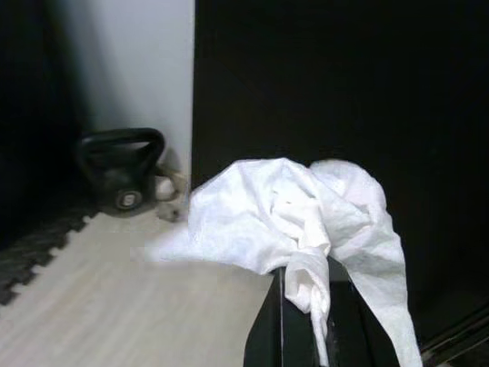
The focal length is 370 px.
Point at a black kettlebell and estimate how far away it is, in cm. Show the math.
Location: (116, 159)
Edges: (82, 172), (154, 172)
Apparent size = 154 - 82 = 72 px
True size ≈ 16.7 cm
Depth = focal length · true size / apparent size = 370 · 16.7 / 72 = 85.8 cm
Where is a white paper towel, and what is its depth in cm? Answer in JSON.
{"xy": [270, 213], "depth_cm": 11.2}
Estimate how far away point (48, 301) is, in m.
0.81
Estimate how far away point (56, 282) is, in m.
0.83
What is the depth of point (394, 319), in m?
0.12
